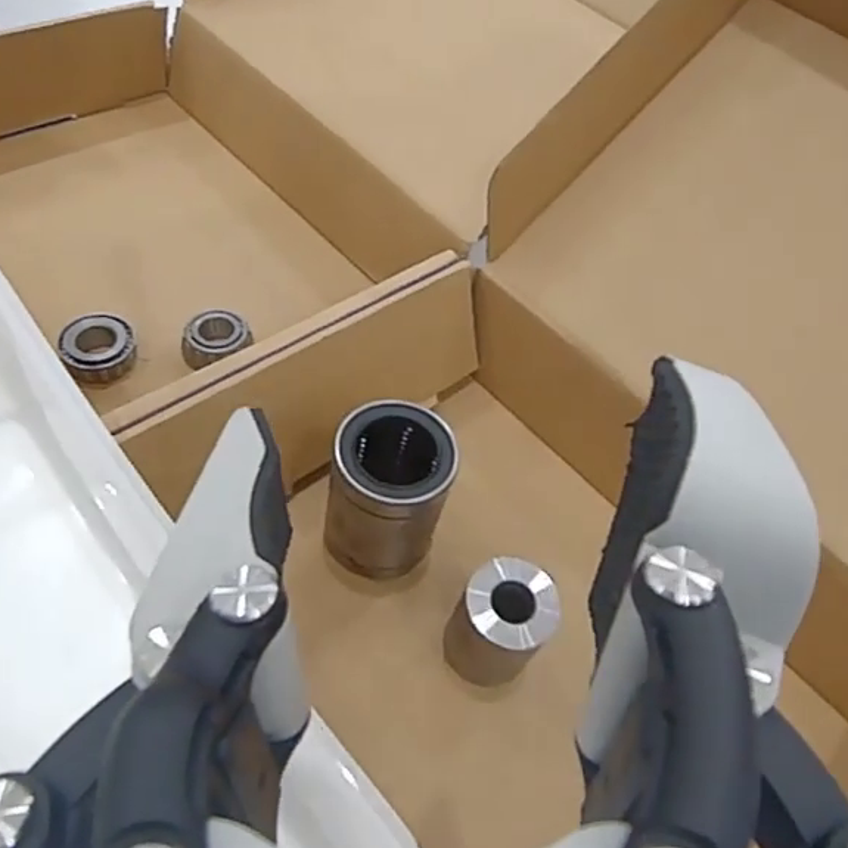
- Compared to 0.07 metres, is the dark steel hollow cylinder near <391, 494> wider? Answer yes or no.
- no
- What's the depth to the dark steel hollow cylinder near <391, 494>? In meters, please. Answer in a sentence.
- The estimated depth of the dark steel hollow cylinder near <391, 494> from the camera is 0.268 metres.
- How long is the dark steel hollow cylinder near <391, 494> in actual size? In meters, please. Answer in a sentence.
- End to end, the dark steel hollow cylinder near <391, 494> spans about 0.081 metres.
